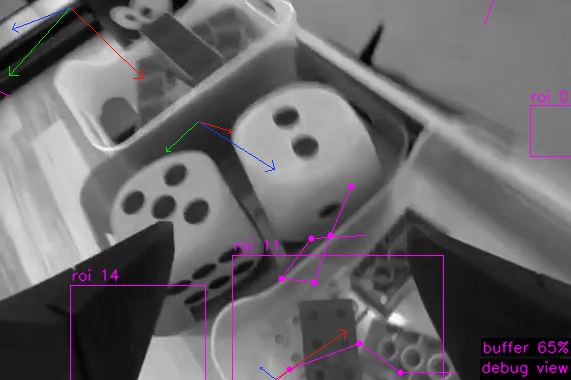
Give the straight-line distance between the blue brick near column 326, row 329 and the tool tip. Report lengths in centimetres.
The distance from the fingertips to the blue brick near column 326, row 329 is 13.2 centimetres.
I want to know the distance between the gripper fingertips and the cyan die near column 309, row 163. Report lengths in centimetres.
The gap between the jaw tips and the cyan die near column 309, row 163 is about 11.7 centimetres.
